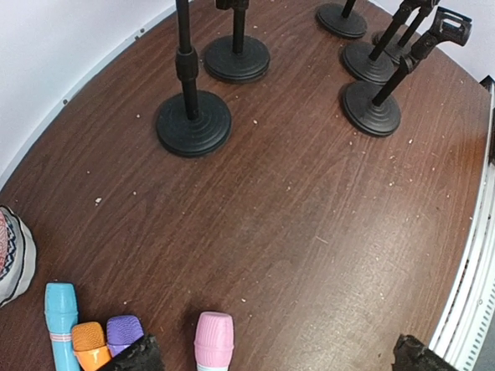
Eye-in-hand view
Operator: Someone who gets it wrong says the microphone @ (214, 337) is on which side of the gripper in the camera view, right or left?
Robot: right
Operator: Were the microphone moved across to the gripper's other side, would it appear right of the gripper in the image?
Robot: yes
